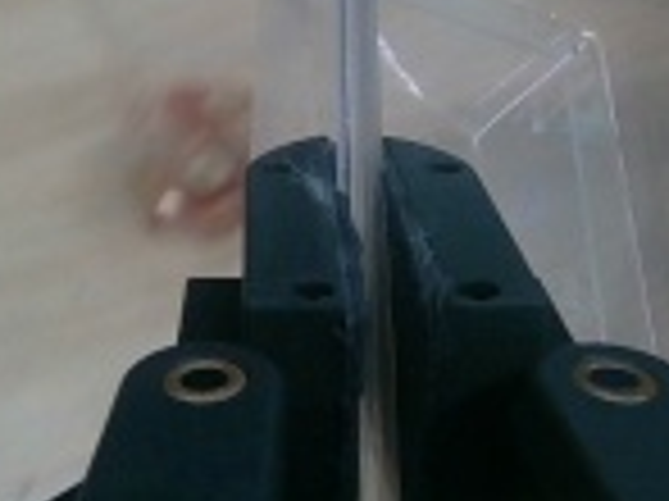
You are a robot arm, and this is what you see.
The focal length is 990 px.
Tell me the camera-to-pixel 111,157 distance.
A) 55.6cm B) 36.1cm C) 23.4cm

B

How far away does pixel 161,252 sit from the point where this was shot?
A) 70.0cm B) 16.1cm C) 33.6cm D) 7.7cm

C

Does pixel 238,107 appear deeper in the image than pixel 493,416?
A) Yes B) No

A

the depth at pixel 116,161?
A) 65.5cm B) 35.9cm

B

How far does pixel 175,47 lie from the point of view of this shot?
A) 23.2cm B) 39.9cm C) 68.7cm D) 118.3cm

B

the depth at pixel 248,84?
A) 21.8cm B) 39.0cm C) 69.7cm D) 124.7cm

B

